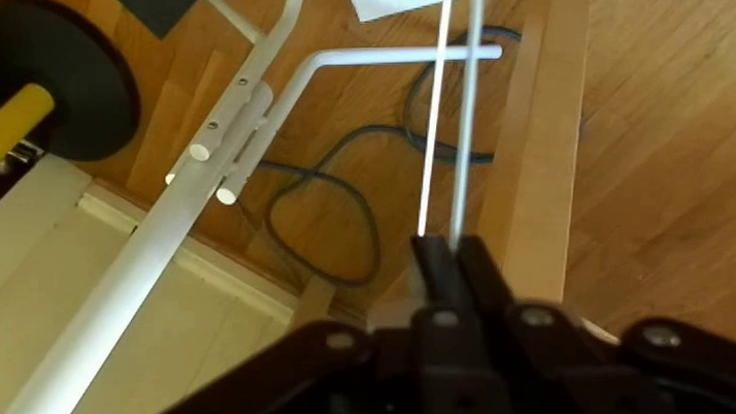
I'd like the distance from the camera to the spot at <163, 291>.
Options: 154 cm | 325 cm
154 cm
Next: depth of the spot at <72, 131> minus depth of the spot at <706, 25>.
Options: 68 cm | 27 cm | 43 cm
43 cm
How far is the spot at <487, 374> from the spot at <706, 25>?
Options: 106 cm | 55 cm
106 cm
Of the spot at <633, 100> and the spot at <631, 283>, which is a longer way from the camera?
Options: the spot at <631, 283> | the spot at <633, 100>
the spot at <631, 283>
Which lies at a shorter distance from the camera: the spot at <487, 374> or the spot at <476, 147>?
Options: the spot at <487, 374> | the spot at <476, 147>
the spot at <487, 374>
